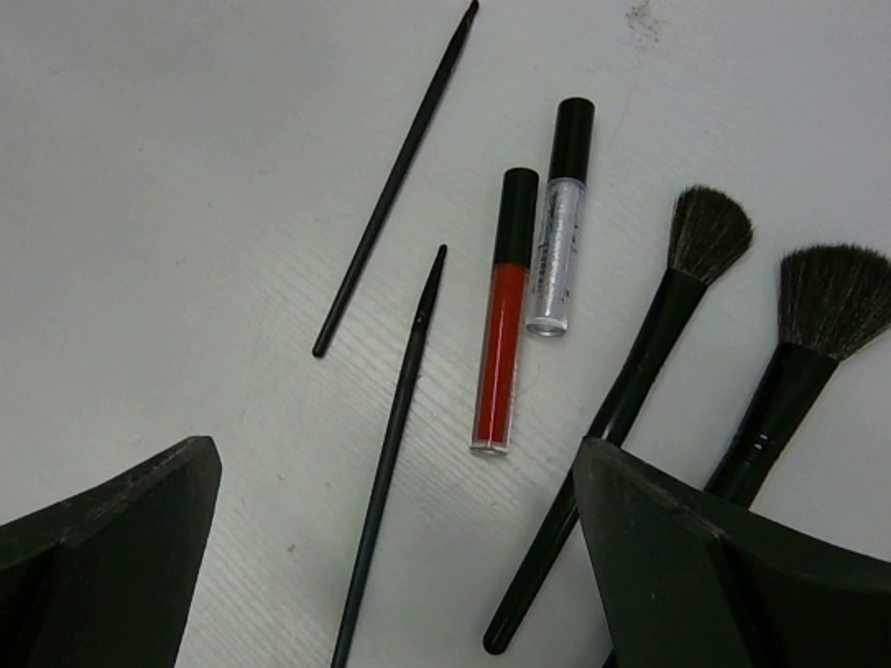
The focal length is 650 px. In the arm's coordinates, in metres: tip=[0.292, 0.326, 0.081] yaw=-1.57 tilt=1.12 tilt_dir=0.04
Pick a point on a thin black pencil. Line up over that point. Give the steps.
Thin black pencil: pixel (385, 479)
Spot straight below the gripper: (415, 479)
Offset right in the image ≈ -0.010 m
Offset up in the image ≈ 0.000 m
Image right, in the arm's axes = (cos(yaw), sin(yaw)) = (cos(-1.57), sin(-1.57)) = (0.001, -1.000)
Image up, in the arm's axes = (-sin(yaw), cos(yaw)) = (1.000, 0.001)
Move = offset right × image right + offset up × image up = -0.010 × (0.001, -1.000) + 0.000 × (1.000, 0.001) = (0.000, 0.010) m
Goal = tip + move = (0.292, 0.326) + (0.000, 0.010) = (0.292, 0.336) m
Length of the move = √(0.000² + 0.010²) = 0.010 m
Lined up to begin with (within 0.02 m)? 0.010 < 0.02, so yes
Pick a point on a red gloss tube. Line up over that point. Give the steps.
Red gloss tube: pixel (498, 347)
Spot straight below the gripper: (415, 479)
Offset right in the image ≈ 0.030 m
Offset up in the image ≈ 0.043 m
Image right, in the arm's axes = (cos(yaw), sin(yaw)) = (cos(-1.57), sin(-1.57)) = (0.001, -1.000)
Image up, in the arm's axes = (-sin(yaw), cos(yaw)) = (1.000, 0.001)
Move = offset right × image right + offset up × image up = 0.030 × (0.001, -1.000) + 0.043 × (1.000, 0.001) = (0.043, -0.030) m
Goal = tip + move = (0.292, 0.326) + (0.043, -0.030) = (0.335, 0.296) m
Length of the move = √(0.043² + (-0.030)²) = 0.052 m
Lined up to begin with (within 0.02 m)? 0.052 ≥ 0.02, so no
